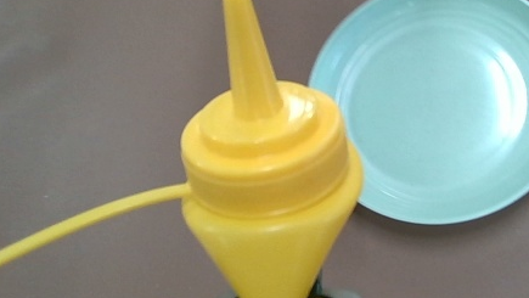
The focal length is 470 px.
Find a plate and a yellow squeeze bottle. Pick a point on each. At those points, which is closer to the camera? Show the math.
Plate: pixel (446, 73), depth ≈ 37.4 cm
Yellow squeeze bottle: pixel (271, 162), depth ≈ 9.7 cm
Comparison: 9.7 < 37.4
Closer: yellow squeeze bottle
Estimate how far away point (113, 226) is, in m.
0.428
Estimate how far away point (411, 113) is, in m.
0.371
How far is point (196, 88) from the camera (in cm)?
46.1
